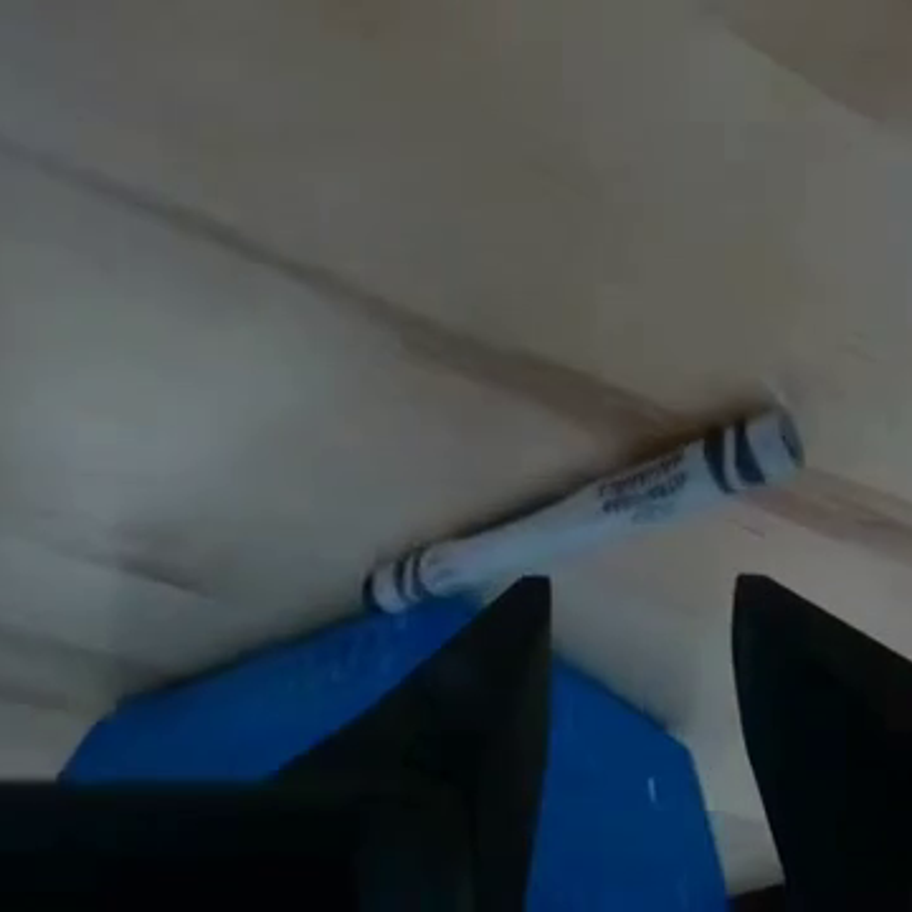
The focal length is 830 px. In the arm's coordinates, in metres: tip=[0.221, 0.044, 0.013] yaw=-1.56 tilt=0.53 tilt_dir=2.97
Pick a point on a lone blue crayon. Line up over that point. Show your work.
Lone blue crayon: at (589, 515)
Spot straight below the gripper: (655, 514)
Gap right in the image ~ -0.009 m
Gap up in the image ~ -0.003 m
Image right, in the arm's axes = (cos(yaw), sin(yaw)) = (cos(-1.56), sin(-1.56)) = (0.011, -1.000)
Image up, in the arm's axes = (-sin(yaw), cos(yaw)) = (1.000, 0.011)
Move = gap right * image right + gap up * image up = -0.009 * (0.011, -1.000) + (-0.003) * (1.000, 0.011) = (-0.003, 0.009) m
New position = tip + move = (0.221, 0.044) + (-0.003, 0.009) = (0.218, 0.053) m
Distance to move = sqrt((-0.003)**2 + 0.009**2) = 0.009 m
Lined up to begin with (within 0.02 m)? 0.009 < 0.02, so yes
